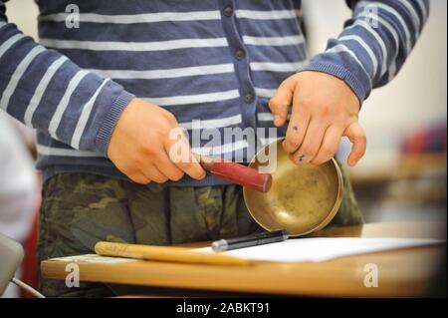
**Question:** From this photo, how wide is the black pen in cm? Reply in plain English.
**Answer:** 1.1 cm wide.

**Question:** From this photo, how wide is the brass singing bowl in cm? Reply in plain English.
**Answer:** 11.8 cm wide.

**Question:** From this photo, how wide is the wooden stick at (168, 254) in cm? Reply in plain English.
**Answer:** 1.5 cm wide.

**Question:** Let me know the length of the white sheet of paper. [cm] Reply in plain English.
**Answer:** Maybe 26.0 cm.

